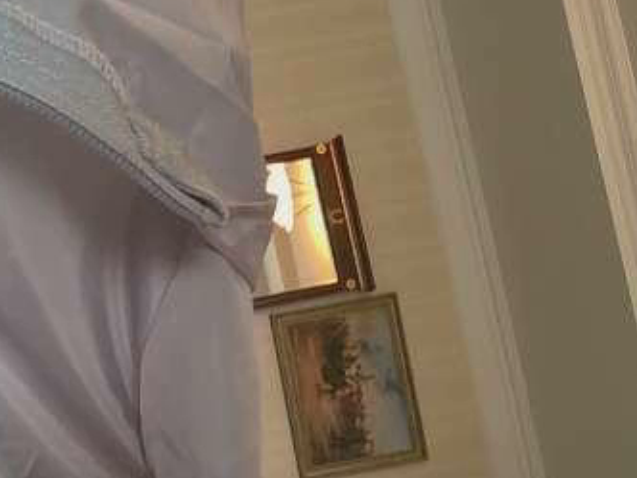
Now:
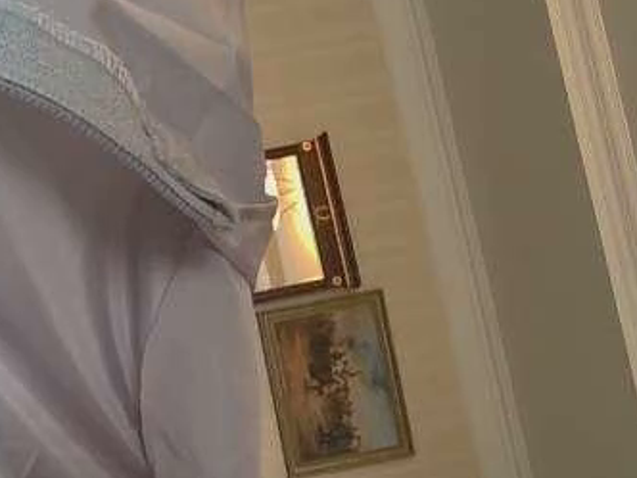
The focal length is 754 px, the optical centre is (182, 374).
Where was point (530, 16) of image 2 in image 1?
[547, 17]
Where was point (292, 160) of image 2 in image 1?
[307, 162]
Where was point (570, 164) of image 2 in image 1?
[587, 166]
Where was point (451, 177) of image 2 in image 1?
[467, 179]
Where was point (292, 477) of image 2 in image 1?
out of view
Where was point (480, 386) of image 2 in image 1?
[495, 390]
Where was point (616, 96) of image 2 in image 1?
[634, 99]
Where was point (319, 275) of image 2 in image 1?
[333, 278]
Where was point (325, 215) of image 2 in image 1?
[339, 218]
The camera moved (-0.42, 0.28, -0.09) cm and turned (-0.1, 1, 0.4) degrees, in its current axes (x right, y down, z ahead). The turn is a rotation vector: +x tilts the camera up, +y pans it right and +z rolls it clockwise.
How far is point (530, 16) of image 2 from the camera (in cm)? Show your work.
Same point in image 1: (547, 17)
Lens distortion: small
Corrected for the turn = (547, 17) rotated by (0.1, -1, -0.4) degrees = (529, 16)
Shift in x = 529 − 530 = -1 px, too small to triangulate
Depth by eye ≈ 283.6 cm
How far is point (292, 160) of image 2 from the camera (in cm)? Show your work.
Same point in image 1: (307, 162)
Lens distortion: small
Corrected for the turn = (307, 162) rotated by (0.1, -1, -0.4) degrees = (292, 160)
Shift in x = 292 − 292 = 0 px, too small to triangulate
Depth by eye ≈ 361.0 cm
